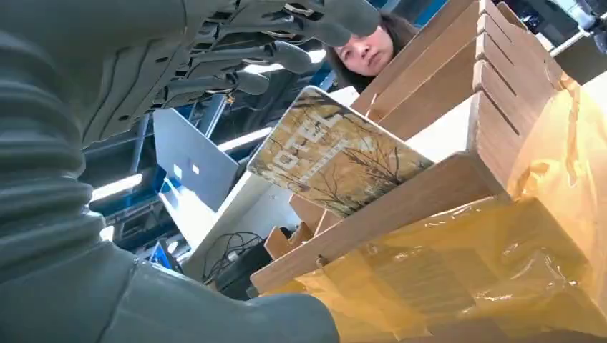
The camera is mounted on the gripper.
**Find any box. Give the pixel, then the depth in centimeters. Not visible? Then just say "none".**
column 429, row 192, 9.3 cm

